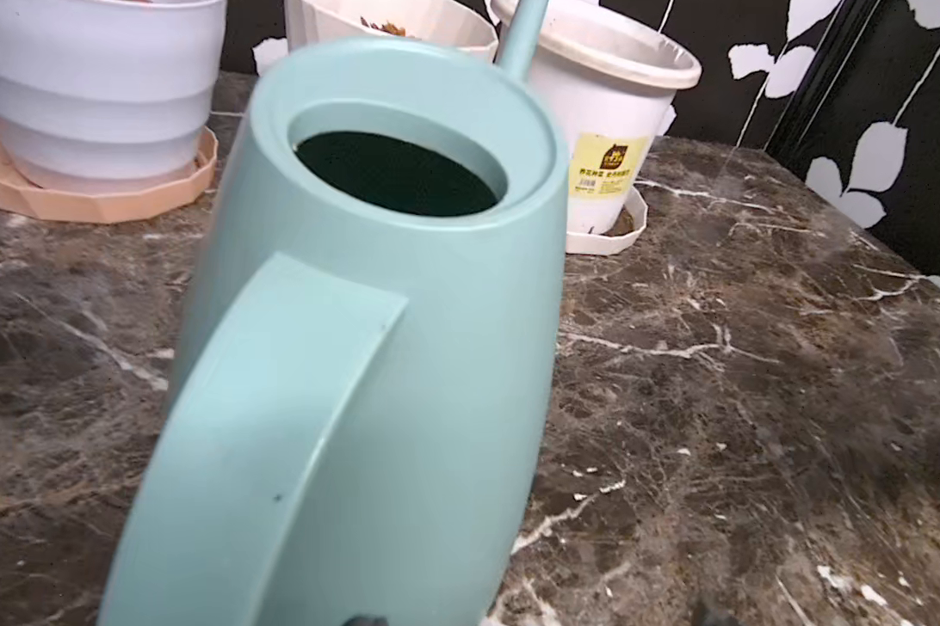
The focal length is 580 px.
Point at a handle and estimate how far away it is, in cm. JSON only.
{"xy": [303, 330], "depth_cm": 10.9}
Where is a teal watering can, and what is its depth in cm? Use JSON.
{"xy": [406, 316], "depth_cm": 12.4}
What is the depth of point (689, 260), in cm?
52.5
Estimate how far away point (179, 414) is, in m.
0.10
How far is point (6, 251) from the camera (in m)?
0.29
